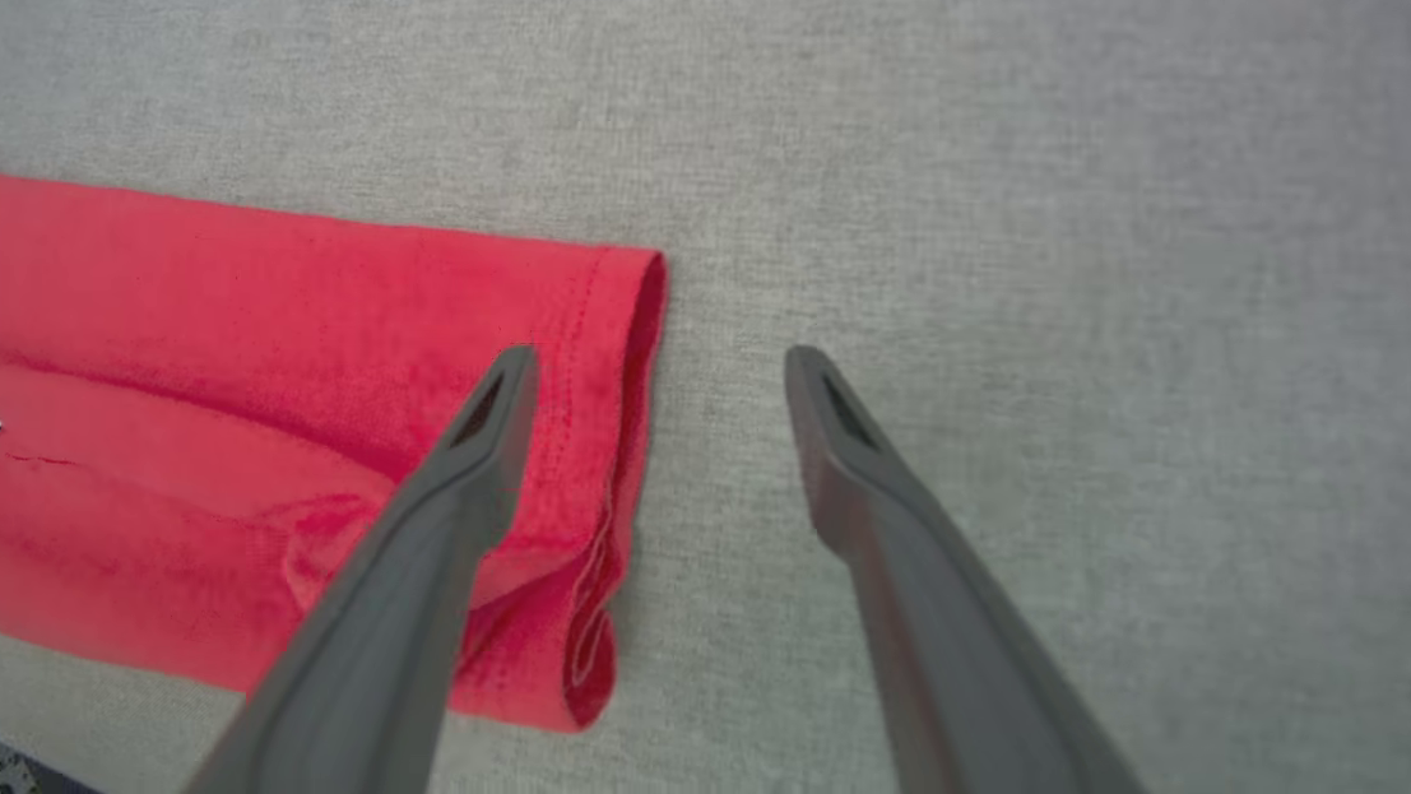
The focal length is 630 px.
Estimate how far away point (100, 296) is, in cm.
19.0
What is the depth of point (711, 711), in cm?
13.9
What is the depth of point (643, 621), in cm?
14.4
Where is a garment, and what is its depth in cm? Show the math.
Location: (158, 377)
Opposite edges: (198, 678), (253, 210)
Apparent size = sqrt((253 - 198)^2 + (678 - 210)^2) = 471 px
Physical size: about 13.3 cm
Depth = focal length * physical size / apparent size = 630 * 13.3 / 471 = 17.8 cm
